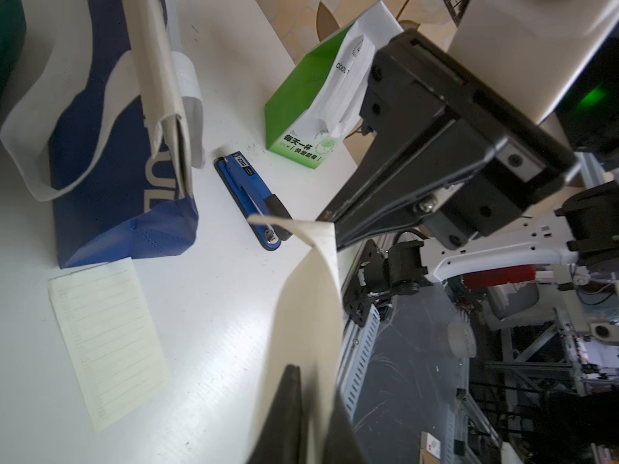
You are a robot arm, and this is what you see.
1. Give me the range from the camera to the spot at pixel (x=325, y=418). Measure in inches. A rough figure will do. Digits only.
3
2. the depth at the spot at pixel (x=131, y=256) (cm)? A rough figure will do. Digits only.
28
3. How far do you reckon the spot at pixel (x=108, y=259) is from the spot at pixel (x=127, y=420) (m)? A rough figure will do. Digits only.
0.15
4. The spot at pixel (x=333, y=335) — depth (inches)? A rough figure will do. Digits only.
3
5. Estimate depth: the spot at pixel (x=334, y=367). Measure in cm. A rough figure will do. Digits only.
8
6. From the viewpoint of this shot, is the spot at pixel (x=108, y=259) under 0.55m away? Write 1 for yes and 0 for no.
1
